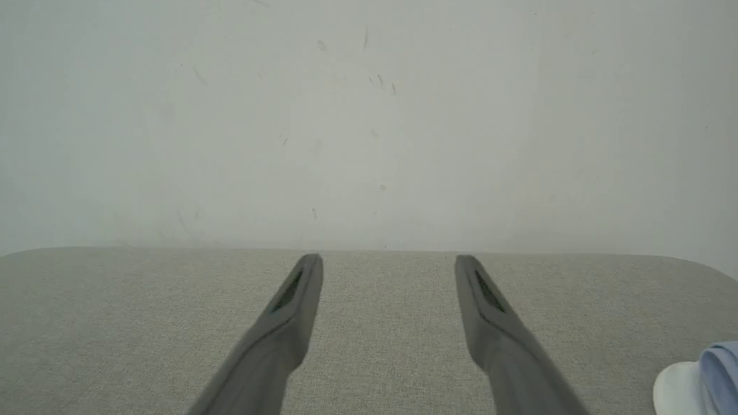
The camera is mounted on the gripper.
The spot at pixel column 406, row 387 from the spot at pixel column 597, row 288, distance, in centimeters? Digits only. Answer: 22.8
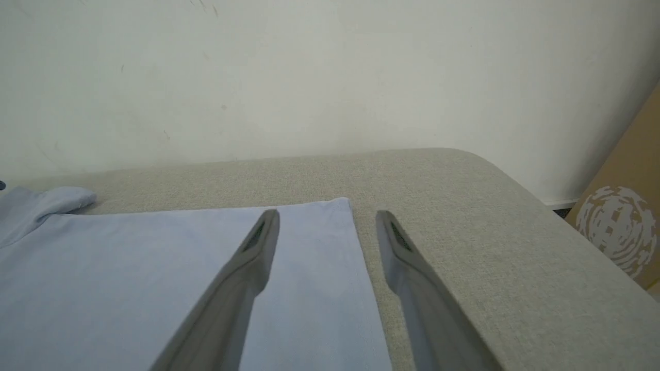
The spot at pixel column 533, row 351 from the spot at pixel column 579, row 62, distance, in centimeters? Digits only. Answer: 59.6
